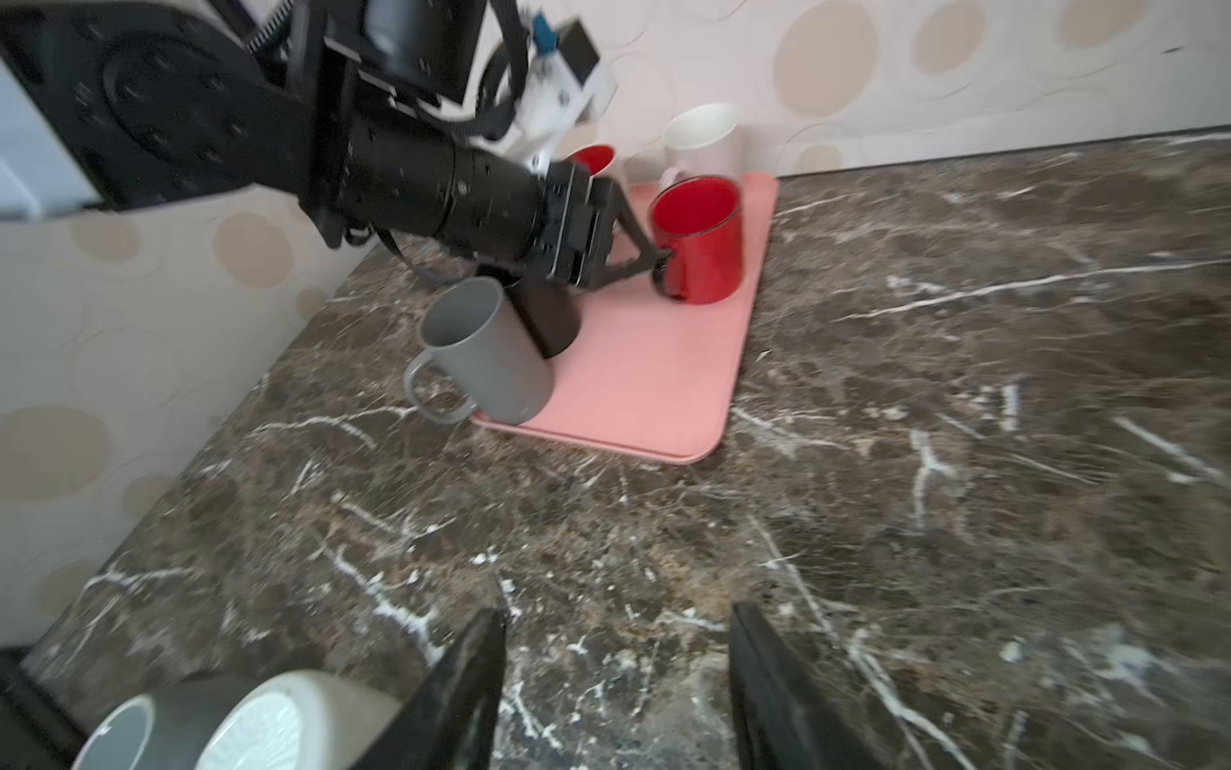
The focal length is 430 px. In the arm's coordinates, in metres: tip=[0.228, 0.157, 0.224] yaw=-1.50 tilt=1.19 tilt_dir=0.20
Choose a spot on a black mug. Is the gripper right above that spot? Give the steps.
Black mug: at (553, 313)
Where the gripper would land: (725, 713)
Offset right in the image ~ -0.115 m
Offset up in the image ~ 0.310 m
Image right, in the arm's axes = (cos(yaw), sin(yaw)) = (cos(-1.50), sin(-1.50)) = (0.071, -0.997)
Image up, in the arm's axes = (-sin(yaw), cos(yaw)) = (0.997, 0.071)
Move = offset right * image right + offset up * image up = -0.115 * (0.071, -0.997) + 0.310 * (0.997, 0.071) = (0.301, 0.137) m
Target = tip + move = (0.228, 0.157) + (0.301, 0.137) = (0.529, 0.294) m
Length of the move = sqrt(0.301**2 + 0.137**2) = 0.331 m
Lined up (within 0.02 m)? 0.331 >= 0.02, so no
